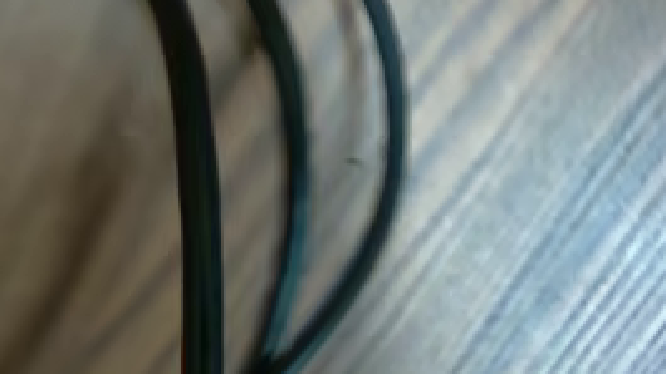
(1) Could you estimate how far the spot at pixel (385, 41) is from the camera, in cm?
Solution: Its depth is about 16.5 centimeters.
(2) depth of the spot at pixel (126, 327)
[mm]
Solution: It's roughly 169 millimeters from the lens.
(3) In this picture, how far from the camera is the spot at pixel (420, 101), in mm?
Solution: That's 169 millimeters.
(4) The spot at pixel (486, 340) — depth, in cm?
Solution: The depth is 18.5 centimeters.
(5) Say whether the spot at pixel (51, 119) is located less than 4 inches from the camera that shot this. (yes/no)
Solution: no
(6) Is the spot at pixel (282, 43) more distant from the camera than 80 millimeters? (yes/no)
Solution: yes
